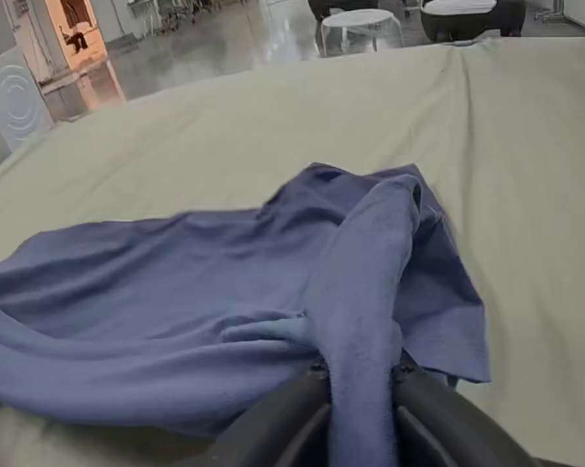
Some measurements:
Question: Tell me the distance between the camera and pixel (499, 198). (in m) Number only.
Answer: 0.38

Question: How far is pixel (304, 159) from where the picture was taken? (in m) Number only.
Answer: 0.54

Question: How much is the distance from pixel (424, 8) to pixel (535, 30)? (in m) Number only.
Answer: 1.01

Question: Please tell me the depth of pixel (141, 49) as seen from the camera. (in m) Number only.
Answer: 5.38

Question: I'm wondering how far pixel (77, 42) is from pixel (490, 106). (in m) Number only.
Answer: 8.79

Question: What distance separates pixel (77, 42) from the camera? (in m) Number only.
Answer: 6.59

